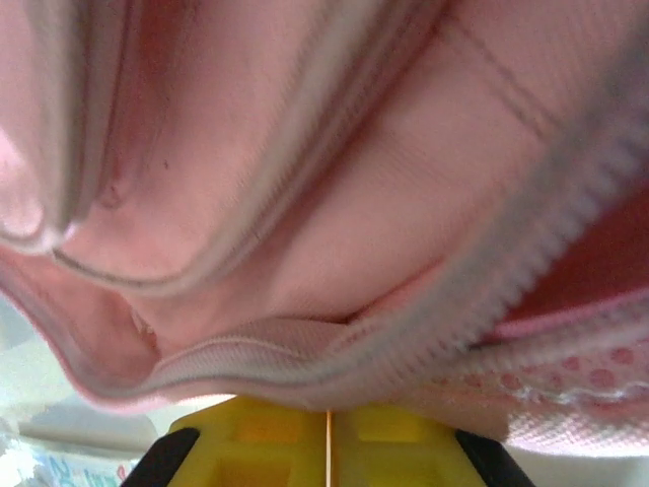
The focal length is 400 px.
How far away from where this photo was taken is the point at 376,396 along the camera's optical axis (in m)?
0.07

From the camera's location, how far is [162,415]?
20.6 centimetres

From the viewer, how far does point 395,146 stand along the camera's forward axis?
69mm

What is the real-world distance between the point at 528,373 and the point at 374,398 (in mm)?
24

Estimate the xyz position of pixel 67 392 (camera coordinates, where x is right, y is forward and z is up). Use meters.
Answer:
(-0.166, 0.256, -0.097)

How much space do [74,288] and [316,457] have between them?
109 mm

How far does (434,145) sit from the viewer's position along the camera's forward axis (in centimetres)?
6.6

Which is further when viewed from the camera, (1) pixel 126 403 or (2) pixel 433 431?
(1) pixel 126 403

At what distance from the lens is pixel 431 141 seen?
0.216ft

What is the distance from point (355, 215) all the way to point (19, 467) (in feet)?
1.34

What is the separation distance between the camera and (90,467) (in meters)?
0.25

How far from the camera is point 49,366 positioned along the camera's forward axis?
0.853 ft

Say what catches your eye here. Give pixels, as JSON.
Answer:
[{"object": "zip", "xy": [507, 274]}]

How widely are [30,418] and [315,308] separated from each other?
33.6 centimetres

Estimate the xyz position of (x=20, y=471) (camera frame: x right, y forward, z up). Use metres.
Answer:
(-0.249, 0.327, -0.188)

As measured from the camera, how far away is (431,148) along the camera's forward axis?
66 mm

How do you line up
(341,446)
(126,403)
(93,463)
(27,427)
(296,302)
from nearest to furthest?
(341,446) < (296,302) < (126,403) < (93,463) < (27,427)
